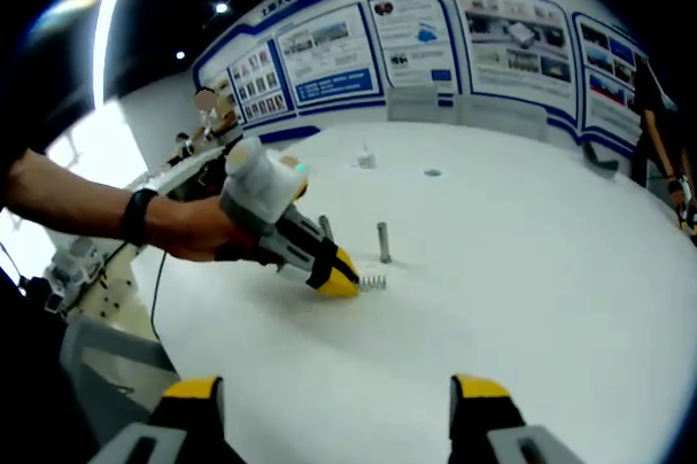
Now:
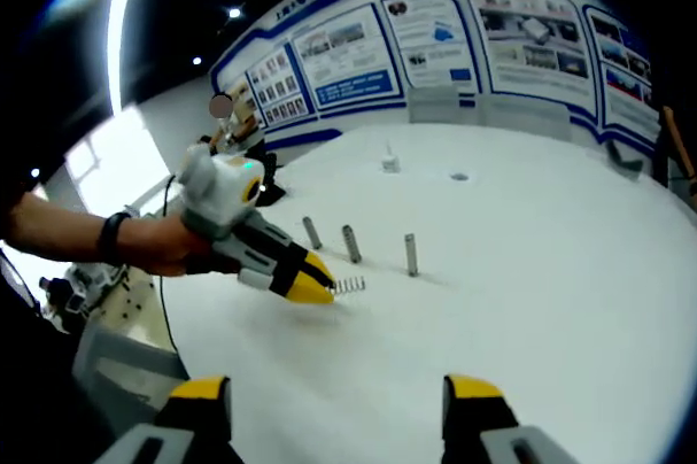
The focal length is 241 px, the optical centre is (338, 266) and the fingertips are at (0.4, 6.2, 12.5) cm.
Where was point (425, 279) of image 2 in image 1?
[399, 267]
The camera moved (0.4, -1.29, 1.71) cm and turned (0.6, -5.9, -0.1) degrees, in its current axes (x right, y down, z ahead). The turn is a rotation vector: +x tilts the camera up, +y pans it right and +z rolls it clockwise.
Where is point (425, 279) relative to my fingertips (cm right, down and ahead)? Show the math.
Same point in image 1: (399, 267)
Lens distortion: too large to triangulate
Estimated depth ≈ 28.2 cm
Right of the camera ≈ 10.7 cm
Down from the camera ≈ 1.7 cm
From the fingertips = (right, down, depth) - fingertips = (10.7, 1.7, 28.2) - (0.4, 6.2, 12.5) = (10.3, -4.5, 15.7) cm
Between the fingers? no
